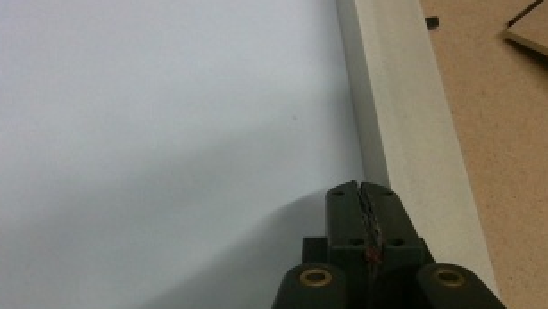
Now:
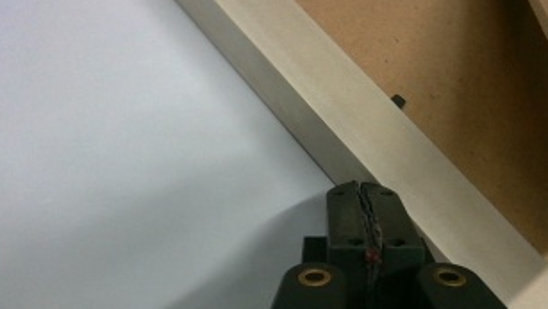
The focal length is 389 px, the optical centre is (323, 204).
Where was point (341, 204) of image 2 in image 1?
on the gripper
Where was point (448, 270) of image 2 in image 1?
on the gripper
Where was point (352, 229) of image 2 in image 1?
on the gripper
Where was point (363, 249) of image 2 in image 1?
on the gripper
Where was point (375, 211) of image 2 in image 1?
on the gripper
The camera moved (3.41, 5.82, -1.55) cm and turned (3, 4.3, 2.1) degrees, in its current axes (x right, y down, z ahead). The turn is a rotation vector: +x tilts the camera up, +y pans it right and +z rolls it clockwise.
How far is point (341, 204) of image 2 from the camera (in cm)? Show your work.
In image 1: it moves with the camera, so can't triangulate
Depth by eye ≈ 9.5 cm
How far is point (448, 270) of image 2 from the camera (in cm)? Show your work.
In image 1: it moves with the camera, so can't triangulate
Depth by eye ≈ 7.4 cm
